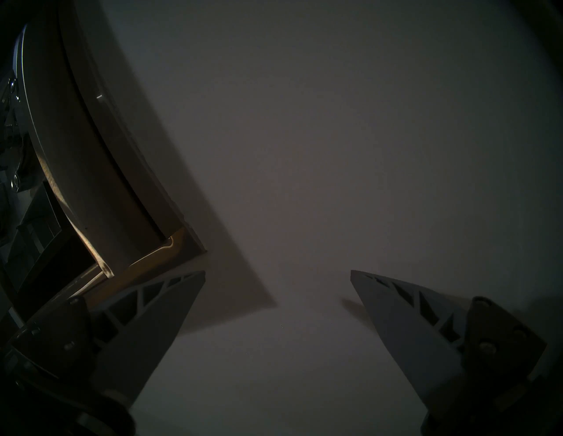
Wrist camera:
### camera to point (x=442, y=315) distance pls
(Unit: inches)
2.5 in

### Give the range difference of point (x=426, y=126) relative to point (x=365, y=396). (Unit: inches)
-3.7 in

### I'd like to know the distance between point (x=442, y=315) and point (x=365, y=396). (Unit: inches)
9.9 in

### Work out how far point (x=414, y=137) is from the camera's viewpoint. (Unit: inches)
5.2 in

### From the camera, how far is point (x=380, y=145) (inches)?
5.4 in

